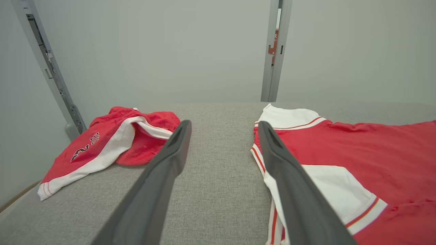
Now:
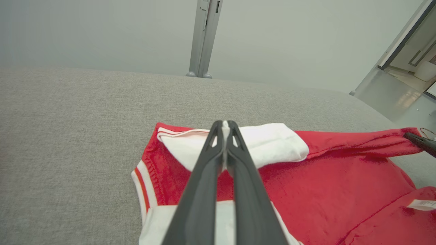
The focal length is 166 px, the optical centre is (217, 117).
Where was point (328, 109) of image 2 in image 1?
[401, 117]
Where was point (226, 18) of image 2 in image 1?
[289, 56]
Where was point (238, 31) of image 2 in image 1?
[301, 64]
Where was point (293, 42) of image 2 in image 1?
[357, 63]
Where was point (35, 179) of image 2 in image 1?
[206, 149]
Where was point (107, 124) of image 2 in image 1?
[230, 127]
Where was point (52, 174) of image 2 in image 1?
[213, 147]
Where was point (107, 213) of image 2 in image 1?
[245, 164]
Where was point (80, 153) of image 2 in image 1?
[222, 139]
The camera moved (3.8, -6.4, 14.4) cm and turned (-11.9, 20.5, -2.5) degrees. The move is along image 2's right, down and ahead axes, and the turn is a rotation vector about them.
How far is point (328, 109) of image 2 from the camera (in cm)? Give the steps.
Match in image 1: (401, 117)
Lens distortion: too large to triangulate
Estimated depth ≈ 40.2 cm
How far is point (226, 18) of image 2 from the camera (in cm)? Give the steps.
Match in image 1: (289, 56)
Lens distortion: small
Without the rotation = (289, 56) rotated by (11.9, -20.5, 2.5) degrees = (232, 23)
Disparity in x = 232 − 226 = 6 px, too small to triangulate
Estimated depth ≈ 57.3 cm
